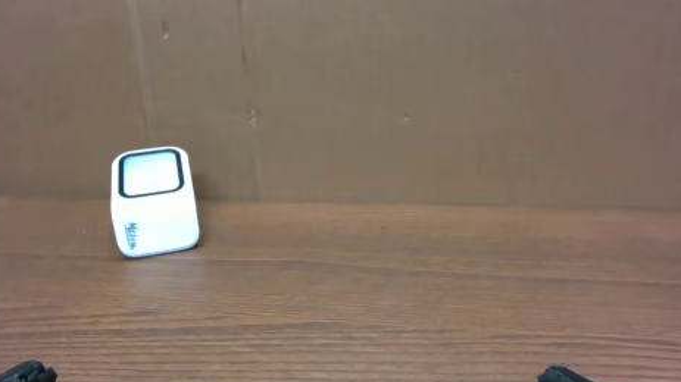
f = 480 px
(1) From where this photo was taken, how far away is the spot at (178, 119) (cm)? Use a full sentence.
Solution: The z-distance from the camera to the spot at (178, 119) is 62.9 cm.
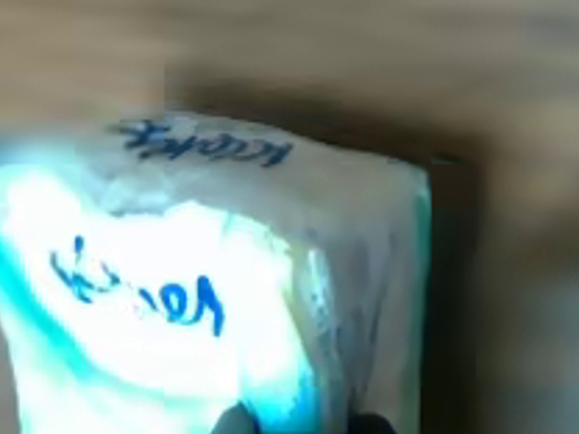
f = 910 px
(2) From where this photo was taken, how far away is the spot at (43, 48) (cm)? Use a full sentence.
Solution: The z-distance from the camera to the spot at (43, 48) is 13.6 cm.
